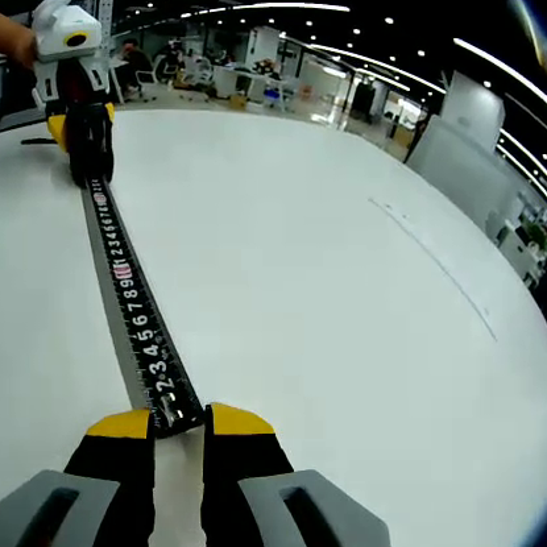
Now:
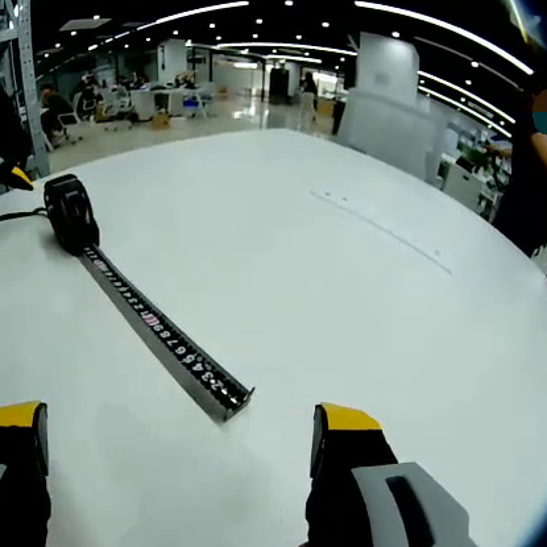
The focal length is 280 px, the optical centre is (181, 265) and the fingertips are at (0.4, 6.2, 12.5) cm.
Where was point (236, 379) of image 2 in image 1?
[192, 386]
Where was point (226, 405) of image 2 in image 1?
[165, 418]
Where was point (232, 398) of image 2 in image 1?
[179, 411]
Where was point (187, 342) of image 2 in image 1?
[153, 311]
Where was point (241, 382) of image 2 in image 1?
[197, 393]
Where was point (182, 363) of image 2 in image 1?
[132, 338]
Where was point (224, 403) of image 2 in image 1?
[164, 415]
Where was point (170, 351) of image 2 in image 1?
[125, 318]
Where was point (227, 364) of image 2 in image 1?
[191, 361]
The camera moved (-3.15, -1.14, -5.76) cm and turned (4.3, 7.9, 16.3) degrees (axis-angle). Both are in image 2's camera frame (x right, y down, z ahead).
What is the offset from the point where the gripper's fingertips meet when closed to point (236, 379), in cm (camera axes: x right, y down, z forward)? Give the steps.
In image 1: (192, 386)
Lens distortion: small
With the camera's turn undone = (192, 386) rotated by (-4.3, -7.9, -16.3) degrees = (191, 408)
Disparity in x = 191 - 236 = -45 px
Pixels from centre = 191 - 181 = 10 px
Depth = (focal length * move right - pixels from centre * move ahead) / disparity = (280 * (-3.15) - 10 * (-5.76)) / (-45) = (-882 - (-57.6)) / (-45) = -824.4 / (-45) = 18.3 cm
Right of the camera ≈ 3.9 cm
Down from the camera ≈ 8.0 cm
Offset = (right, down, depth) - fingertips = (3.9, 8.0, 18.3) - (0.4, 6.2, 12.5) = (3.5, 1.8, 5.8) cm
Between the fingers? no
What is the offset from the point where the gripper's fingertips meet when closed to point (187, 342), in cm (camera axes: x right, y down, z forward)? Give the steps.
In image 1: (153, 311)
Lens distortion: small
With the camera's turn undone = (153, 311) rotated by (-4.3, -7.9, -16.3) degrees = (131, 346)
Disparity in x = 131 - 187 = -56 px
Pixels from centre = 131 - 181 = -50 px
Depth = (focal length * move right - pixels from centre * move ahead) / disparity = (280 * (-3.15) - (-50) * (-5.76)) / (-56) = (-882 - 288) / (-56) = -1170 / (-56) = 20.9 cm
Right of the camera = (x - centre x) * depth / focal length = (187 - 181) * 20.9 / 280 = 0.4 cm
Down from the camera = (y - centre y) * depth / focal length = (342 - 265) * 20.9 / 280 = 5.7 cm
Offset = (right, down, depth) - fingertips = (0.4, 5.7, 20.9) - (0.4, 6.2, 12.5) = (0.0, -0.5, 8.4) cm
Between the fingers? no
